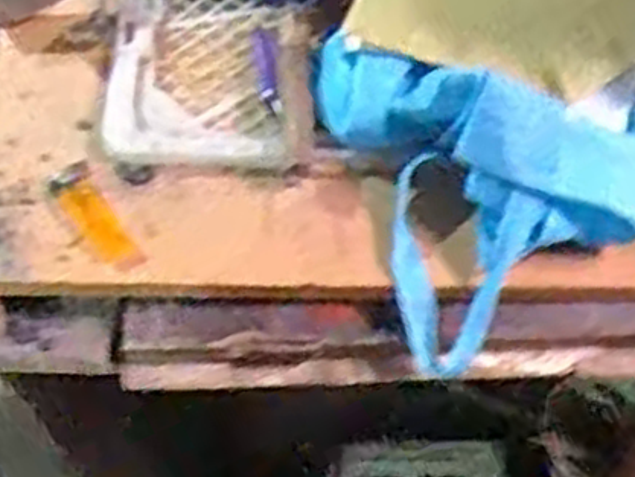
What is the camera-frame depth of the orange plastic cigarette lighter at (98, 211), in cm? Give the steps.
Edge pixels: (63, 170), (126, 269)
Actual size parallel to the image plane ≈ 7.9 cm
Size in pixels = √((126 - 63)² + (269 - 170)²) = 117 px
Focal length ≈ 1090 px
Depth = focal length · actual size / size in pixels = 1090 · 7.9 / 117 = 73.6 cm
